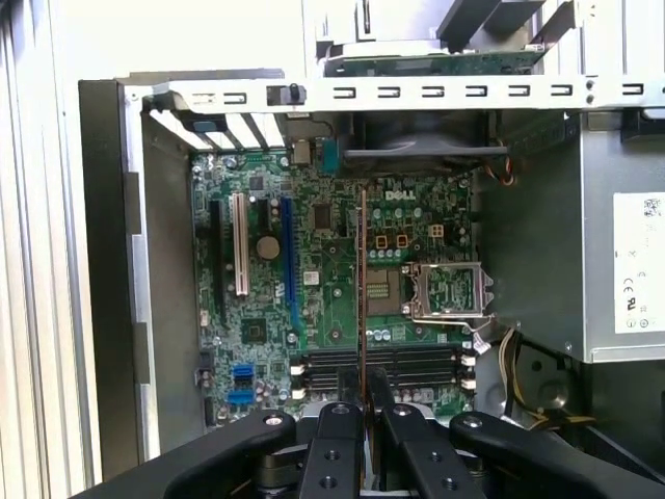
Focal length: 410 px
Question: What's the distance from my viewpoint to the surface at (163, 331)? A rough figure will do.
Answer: 29 centimetres

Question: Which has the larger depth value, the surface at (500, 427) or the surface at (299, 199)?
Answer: the surface at (299, 199)

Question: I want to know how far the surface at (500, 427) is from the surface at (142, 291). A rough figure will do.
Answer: 18 centimetres

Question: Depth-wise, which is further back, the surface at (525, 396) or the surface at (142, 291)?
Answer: the surface at (525, 396)

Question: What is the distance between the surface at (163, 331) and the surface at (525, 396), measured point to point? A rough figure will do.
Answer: 33 centimetres

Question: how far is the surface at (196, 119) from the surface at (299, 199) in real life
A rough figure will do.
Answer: 14 centimetres

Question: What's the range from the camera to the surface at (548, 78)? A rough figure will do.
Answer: 21 centimetres

